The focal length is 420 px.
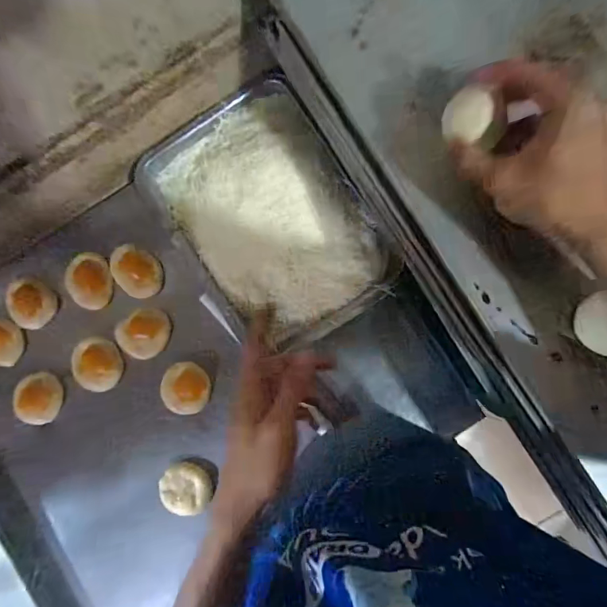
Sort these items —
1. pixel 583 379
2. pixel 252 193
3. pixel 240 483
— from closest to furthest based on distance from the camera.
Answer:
pixel 240 483 → pixel 583 379 → pixel 252 193

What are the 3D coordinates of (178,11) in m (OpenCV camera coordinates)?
(-0.132, -0.307, 0.439)

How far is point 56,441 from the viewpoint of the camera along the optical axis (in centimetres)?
60.5

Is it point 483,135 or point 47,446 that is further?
point 47,446

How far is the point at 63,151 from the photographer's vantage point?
19.52 inches

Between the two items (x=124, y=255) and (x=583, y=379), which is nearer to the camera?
(x=583, y=379)

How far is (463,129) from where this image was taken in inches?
12.99

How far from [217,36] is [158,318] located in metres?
0.363

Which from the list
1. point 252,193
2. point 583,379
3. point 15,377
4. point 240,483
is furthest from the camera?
point 15,377

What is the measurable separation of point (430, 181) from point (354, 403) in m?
0.321

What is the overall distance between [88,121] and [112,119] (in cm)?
2.6

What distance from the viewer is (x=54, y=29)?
16.07 inches

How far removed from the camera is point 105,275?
0.600 m

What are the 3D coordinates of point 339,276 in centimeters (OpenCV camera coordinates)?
(5.0, -3.6, 57.3)

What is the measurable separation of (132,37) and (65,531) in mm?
655

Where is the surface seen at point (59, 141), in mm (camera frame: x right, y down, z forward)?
(-283, -187, 481)

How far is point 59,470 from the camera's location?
608mm

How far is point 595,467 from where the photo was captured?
1.224 ft

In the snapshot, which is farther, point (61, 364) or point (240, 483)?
point (61, 364)

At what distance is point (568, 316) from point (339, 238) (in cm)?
28.3

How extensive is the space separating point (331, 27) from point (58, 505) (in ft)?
2.342

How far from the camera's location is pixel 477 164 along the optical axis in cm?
32.3

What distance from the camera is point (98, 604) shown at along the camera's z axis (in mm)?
595
